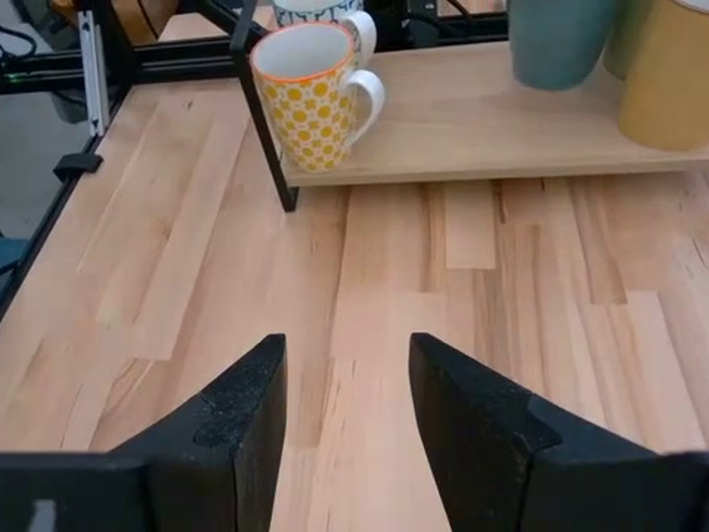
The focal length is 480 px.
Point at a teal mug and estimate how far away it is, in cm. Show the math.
Position in the image: (564, 36)
Opposite edges: (510, 45), (603, 45)
Size in pixels = 603 - 510 = 93 px
True size ≈ 7.9 cm
Depth = focal length * true size / size in pixels = 480 * 7.9 / 93 = 40.8 cm
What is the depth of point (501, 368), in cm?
36.5
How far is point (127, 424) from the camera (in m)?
0.39
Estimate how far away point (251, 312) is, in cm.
43.2
